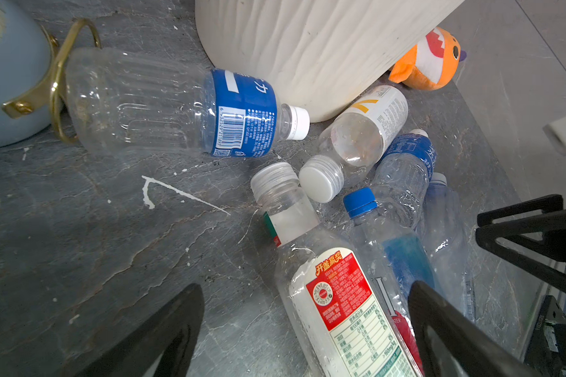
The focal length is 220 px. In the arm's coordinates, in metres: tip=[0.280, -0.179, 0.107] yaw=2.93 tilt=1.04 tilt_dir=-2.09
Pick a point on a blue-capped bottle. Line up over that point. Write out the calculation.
Blue-capped bottle: pixel (144, 102)
Going straight down, the gripper lands at: (248, 300)
Offset right in the picture ≈ -0.091 m
Offset up in the picture ≈ 0.097 m
Picture right, in the arm's axes = (cos(yaw), sin(yaw)) = (cos(2.93), sin(2.93)) = (-0.978, 0.210)
Picture up, in the arm's axes = (-sin(yaw), cos(yaw)) = (-0.210, -0.978)
Move = offset right * picture right + offset up * picture up = -0.091 * (-0.978, 0.210) + 0.097 * (-0.210, -0.978) = (0.069, -0.114) m
Target = tip + move = (0.280, -0.179) + (0.069, -0.114) = (0.349, -0.293) m
Distance to move = sqrt(0.069^2 + (-0.114)^2) = 0.133 m
Lined up already (within 0.02 m)? 0.133 >= 0.02, so no
